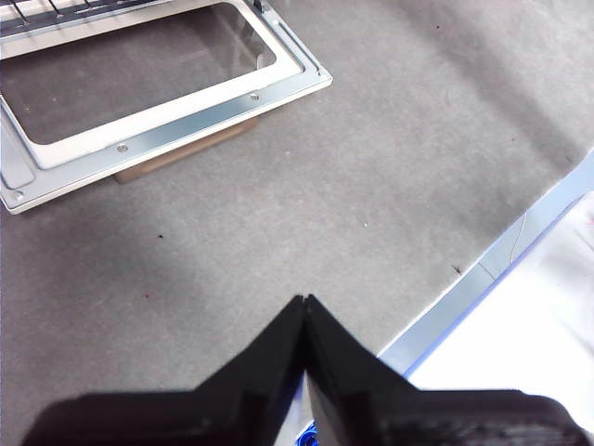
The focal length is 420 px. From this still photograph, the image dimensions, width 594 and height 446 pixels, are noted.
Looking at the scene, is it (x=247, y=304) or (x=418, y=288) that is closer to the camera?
(x=247, y=304)

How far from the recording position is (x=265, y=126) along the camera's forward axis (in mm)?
423

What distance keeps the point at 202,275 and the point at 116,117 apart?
0.549 feet

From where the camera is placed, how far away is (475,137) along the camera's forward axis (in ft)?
1.636

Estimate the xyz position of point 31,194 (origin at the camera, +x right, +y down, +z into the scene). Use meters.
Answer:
(-0.185, -0.020, 0.288)

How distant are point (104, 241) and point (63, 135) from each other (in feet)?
0.345

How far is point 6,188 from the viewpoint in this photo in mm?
285

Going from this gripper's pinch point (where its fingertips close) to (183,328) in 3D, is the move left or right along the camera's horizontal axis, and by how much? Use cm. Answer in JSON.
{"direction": "left", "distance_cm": 9.3}

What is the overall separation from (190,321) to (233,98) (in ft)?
0.634

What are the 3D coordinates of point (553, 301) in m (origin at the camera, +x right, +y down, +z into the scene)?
(0.251, 0.078, 0.426)

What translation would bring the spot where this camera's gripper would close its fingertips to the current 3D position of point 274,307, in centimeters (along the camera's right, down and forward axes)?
(-2.5, 3.9, 22.3)

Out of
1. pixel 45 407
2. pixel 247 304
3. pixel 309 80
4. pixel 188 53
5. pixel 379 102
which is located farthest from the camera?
pixel 379 102

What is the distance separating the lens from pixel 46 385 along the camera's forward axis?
0.282 m

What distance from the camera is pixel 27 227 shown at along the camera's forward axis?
0.322 m

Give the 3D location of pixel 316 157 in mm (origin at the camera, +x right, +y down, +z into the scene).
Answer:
(13, -67, 424)

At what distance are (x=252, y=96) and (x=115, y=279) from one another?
0.193m

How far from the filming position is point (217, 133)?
403 mm

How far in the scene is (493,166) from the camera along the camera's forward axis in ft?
1.593

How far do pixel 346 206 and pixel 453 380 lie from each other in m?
0.179

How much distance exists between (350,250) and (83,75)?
295 millimetres

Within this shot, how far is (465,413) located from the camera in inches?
2.08

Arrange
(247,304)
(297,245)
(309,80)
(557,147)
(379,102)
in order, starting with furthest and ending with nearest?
(557,147)
(379,102)
(309,80)
(297,245)
(247,304)

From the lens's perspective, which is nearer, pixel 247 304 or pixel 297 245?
pixel 247 304

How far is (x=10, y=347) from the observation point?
286 mm

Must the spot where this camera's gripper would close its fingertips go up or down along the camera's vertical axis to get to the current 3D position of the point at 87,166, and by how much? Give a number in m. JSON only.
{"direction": "up", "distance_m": 0.071}

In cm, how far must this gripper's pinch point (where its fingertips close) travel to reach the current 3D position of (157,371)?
22.3

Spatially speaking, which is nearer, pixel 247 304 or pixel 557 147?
pixel 247 304
